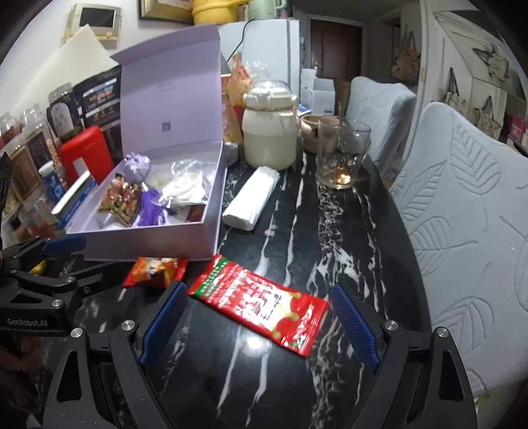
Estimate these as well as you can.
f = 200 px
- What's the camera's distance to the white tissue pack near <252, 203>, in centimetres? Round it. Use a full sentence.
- From where the picture was taken, the white tissue pack near <252, 203> is about 28 centimetres away.
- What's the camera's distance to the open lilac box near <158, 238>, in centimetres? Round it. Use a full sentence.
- From where the picture was taken, the open lilac box near <158, 238> is about 20 centimetres away.
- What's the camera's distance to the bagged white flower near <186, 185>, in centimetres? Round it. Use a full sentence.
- From where the picture was taken, the bagged white flower near <186, 185> is about 27 centimetres away.
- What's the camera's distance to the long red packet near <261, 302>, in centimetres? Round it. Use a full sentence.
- From where the picture was taken, the long red packet near <261, 302> is about 18 centimetres away.
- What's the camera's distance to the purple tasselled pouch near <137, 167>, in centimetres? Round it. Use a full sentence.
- From where the picture was taken, the purple tasselled pouch near <137, 167> is about 28 centimetres away.
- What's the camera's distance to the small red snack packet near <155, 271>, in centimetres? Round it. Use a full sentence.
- From where the picture was taken, the small red snack packet near <155, 271> is about 18 centimetres away.
